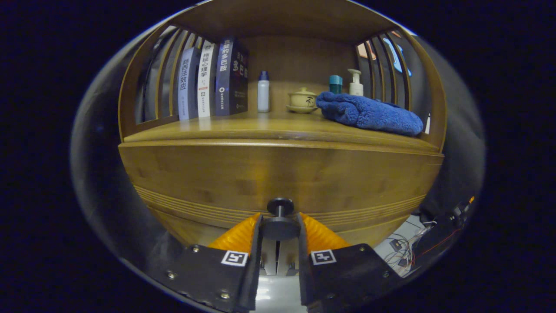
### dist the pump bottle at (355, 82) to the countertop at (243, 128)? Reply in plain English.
Taking depth into account, the pump bottle at (355, 82) and the countertop at (243, 128) are 39.3 centimetres apart.

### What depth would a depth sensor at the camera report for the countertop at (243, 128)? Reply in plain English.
The camera depth at the countertop at (243, 128) is 12.2 centimetres.

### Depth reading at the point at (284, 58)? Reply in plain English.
The z-distance from the camera to the point at (284, 58) is 34.7 centimetres.

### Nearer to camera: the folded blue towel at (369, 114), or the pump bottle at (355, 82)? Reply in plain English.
Of the folded blue towel at (369, 114) and the pump bottle at (355, 82), the camera is closer to the folded blue towel.

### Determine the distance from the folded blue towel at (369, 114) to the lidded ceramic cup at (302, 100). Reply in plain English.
Going straight from the folded blue towel at (369, 114) to the lidded ceramic cup at (302, 100) covers 20.9 centimetres.

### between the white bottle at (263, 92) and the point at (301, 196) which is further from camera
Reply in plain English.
Of the two, the white bottle at (263, 92) and the point at (301, 196), the farther is the white bottle at (263, 92).

